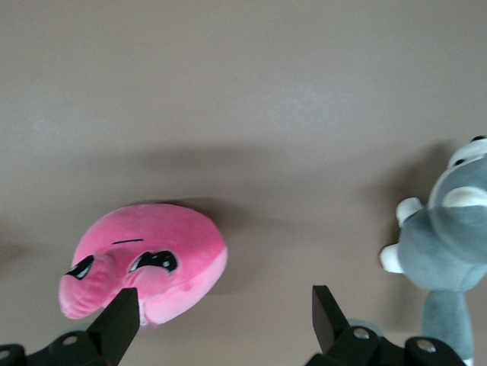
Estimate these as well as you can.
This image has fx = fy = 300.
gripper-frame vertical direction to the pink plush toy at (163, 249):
down
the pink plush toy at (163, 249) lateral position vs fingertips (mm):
left 71
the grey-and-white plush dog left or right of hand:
right
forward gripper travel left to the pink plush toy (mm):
133
